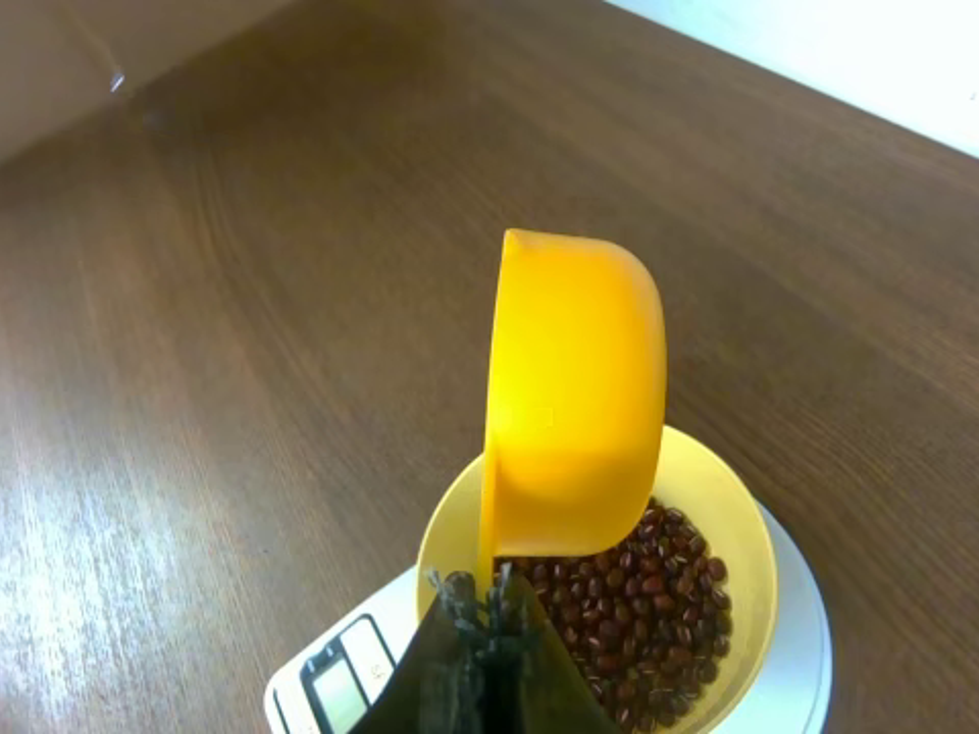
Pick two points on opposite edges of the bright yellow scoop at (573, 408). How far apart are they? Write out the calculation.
Physical size: about 2.7 cm
Opposite edges: (487, 403), (662, 415)
Apparent size = sqrt((662 - 487)^2 + (415 - 403)^2) = 175 px
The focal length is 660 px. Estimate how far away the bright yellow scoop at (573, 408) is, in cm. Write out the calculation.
Depth = focal length * physical size / apparent size = 660 * 2.7 / 175 = 10.2 cm
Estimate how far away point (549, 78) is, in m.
0.56
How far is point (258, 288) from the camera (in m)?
0.49
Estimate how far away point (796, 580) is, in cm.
24.2
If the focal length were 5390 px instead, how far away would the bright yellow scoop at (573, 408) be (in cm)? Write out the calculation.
Depth = focal length * physical size / apparent size = 5390 * 2.7 / 175 = 83.2 cm
